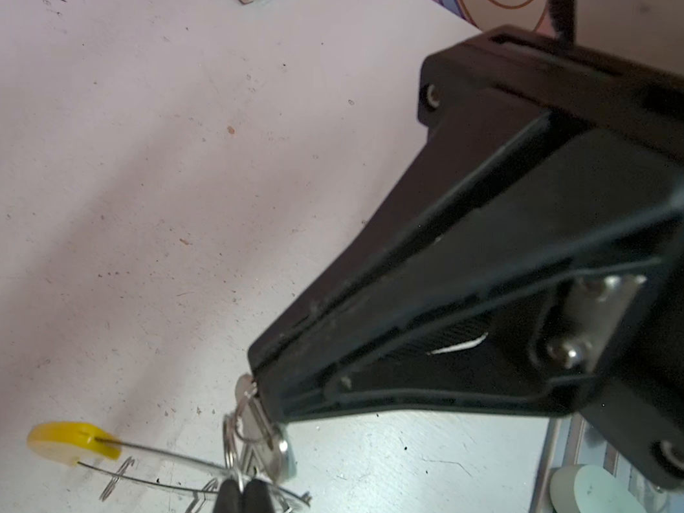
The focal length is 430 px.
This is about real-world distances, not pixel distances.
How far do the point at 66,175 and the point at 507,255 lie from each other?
1.026 ft

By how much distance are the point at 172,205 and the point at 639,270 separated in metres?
0.288

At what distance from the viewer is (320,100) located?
0.416 m

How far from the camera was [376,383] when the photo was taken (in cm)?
10.3

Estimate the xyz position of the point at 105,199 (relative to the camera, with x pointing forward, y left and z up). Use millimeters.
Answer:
(293, 174, 40)

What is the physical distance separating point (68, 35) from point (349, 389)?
1.302 feet

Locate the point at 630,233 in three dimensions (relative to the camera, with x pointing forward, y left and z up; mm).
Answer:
(85, -46, 3)

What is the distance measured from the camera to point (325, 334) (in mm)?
89

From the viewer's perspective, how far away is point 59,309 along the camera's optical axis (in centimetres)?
25.0

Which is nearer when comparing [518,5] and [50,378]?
[50,378]

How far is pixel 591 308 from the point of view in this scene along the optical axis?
10.5 cm

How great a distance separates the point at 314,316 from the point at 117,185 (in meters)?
0.273

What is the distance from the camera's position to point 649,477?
4.60 inches

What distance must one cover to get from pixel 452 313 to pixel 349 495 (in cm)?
23.1

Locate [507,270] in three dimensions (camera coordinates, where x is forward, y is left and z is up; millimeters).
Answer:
(86, -28, -2)

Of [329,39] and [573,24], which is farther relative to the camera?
[329,39]

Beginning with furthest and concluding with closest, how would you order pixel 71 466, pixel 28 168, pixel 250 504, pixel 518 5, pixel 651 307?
pixel 518 5
pixel 28 168
pixel 71 466
pixel 651 307
pixel 250 504

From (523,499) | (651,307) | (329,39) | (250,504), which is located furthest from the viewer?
(329,39)

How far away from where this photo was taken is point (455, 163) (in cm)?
10.0

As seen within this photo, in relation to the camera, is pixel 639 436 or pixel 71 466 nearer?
pixel 639 436

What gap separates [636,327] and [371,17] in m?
0.467

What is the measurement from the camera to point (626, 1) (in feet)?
0.336

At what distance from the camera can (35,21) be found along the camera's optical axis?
0.331 meters
